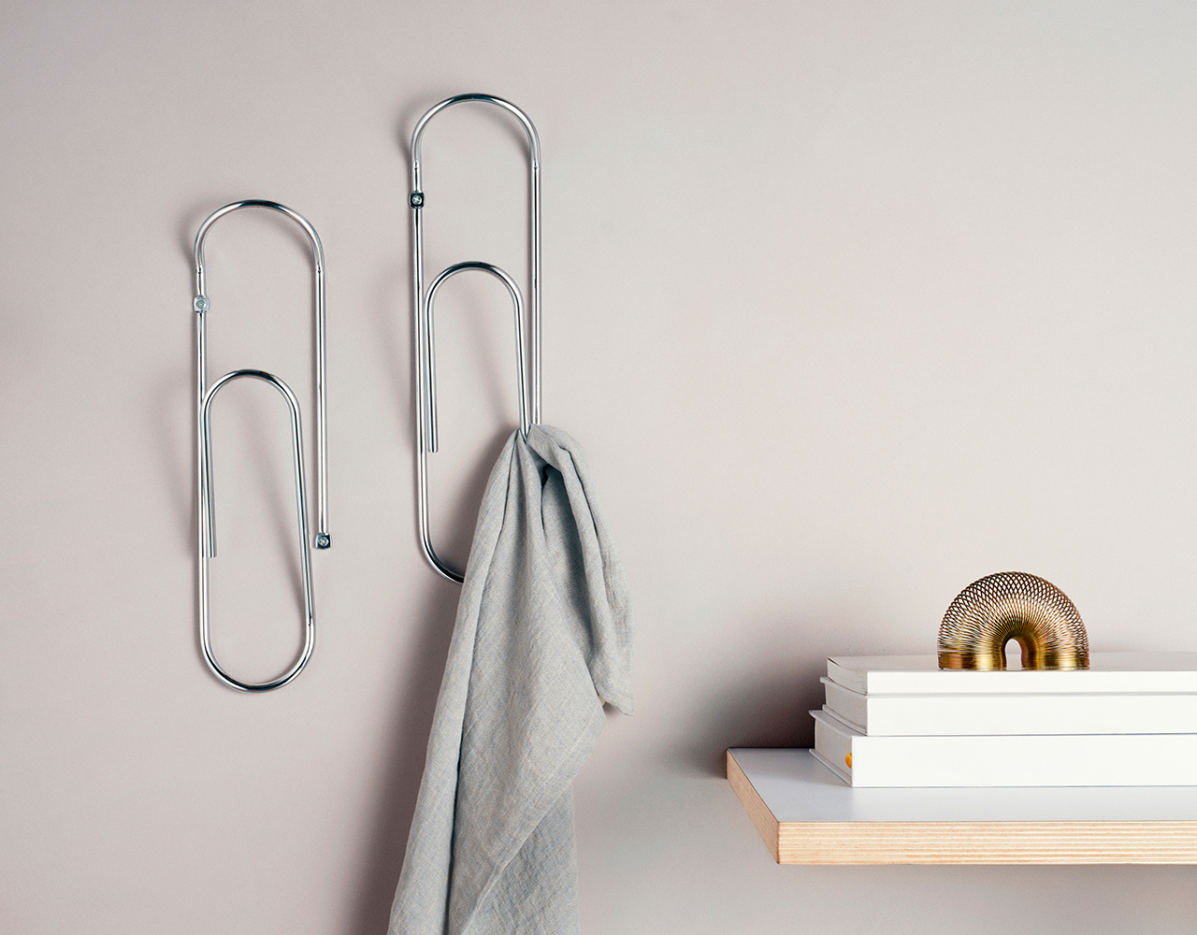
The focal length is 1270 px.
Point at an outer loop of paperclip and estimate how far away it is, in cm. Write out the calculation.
Position in the image: (426, 309)
Edge pixels: (444, 575), (487, 97)
Size in the image = √((487 - 444)² + (575 - 97)²) = 480 px
Actual size ≈ 33.3 cm
Depth = focal length × actual size / size in the image = 1270 × 33.3 / 480 = 88.1 cm
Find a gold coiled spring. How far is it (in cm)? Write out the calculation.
Position in the image: (1014, 622)
Edge pixels: (941, 624), (1084, 627)
Size in the image = √((1084 - 941)² + (627 - 624)²) = 143 px
Actual size ≈ 8.6 cm
Depth = focal length × actual size / size in the image = 1270 × 8.6 / 143 = 76.4 cm
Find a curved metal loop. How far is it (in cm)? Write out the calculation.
Position in the image: (297, 447)
Edge pixels: (254, 691), (257, 199)
Size in the image = √((257 - 254)² + (691 - 199)²) = 492 px
Actual size ≈ 34.1 cm
Depth = focal length × actual size / size in the image = 1270 × 34.1 / 492 = 88.0 cm
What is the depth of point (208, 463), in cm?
87.8
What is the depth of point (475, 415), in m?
0.89
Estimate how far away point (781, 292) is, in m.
0.89
